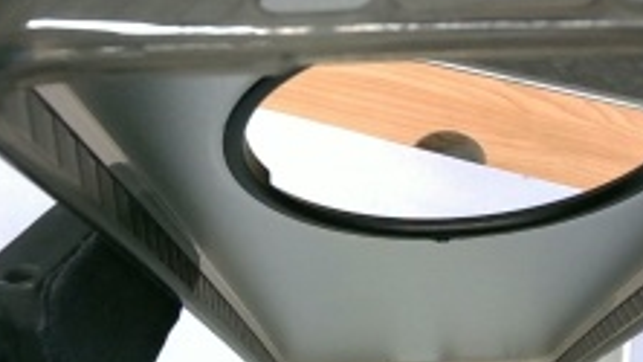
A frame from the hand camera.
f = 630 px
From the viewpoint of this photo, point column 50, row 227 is 80 mm away.
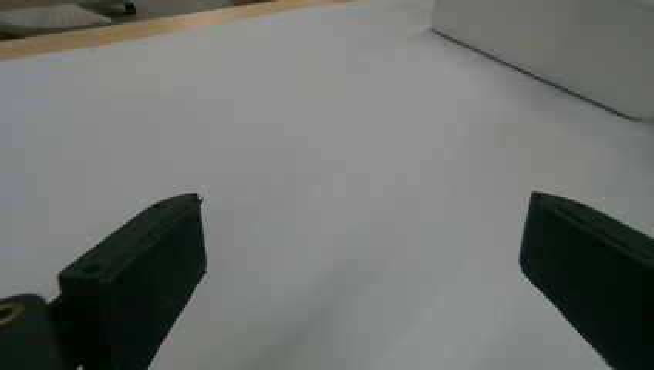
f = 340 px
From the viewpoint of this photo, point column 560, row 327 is 168 mm away.
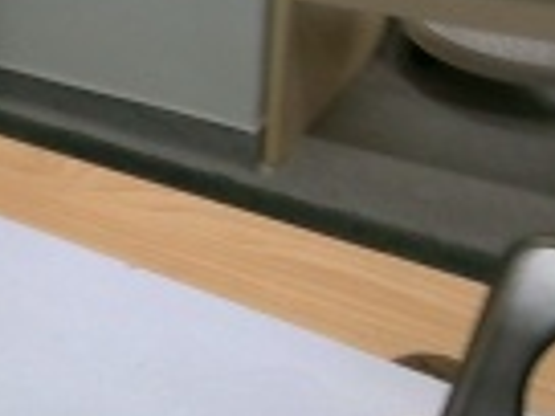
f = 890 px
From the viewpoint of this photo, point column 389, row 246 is 1491 mm away.
